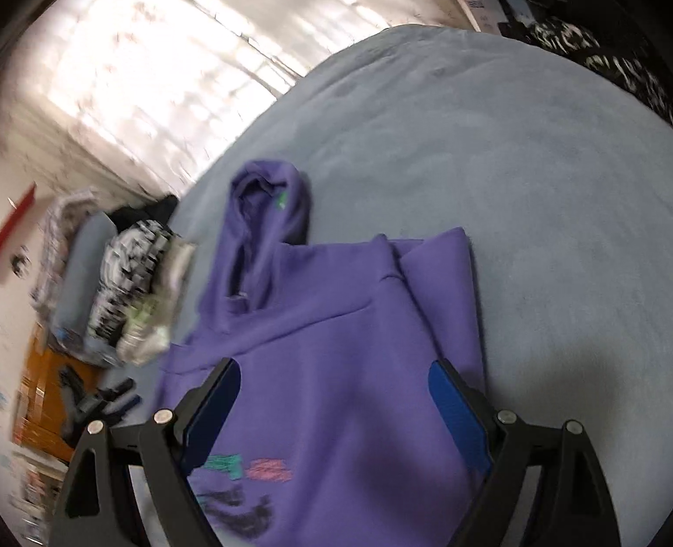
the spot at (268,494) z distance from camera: 7 inches
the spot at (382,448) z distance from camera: 6 inches
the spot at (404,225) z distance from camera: 9 inches
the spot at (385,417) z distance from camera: 6 inches
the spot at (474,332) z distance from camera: 6 inches
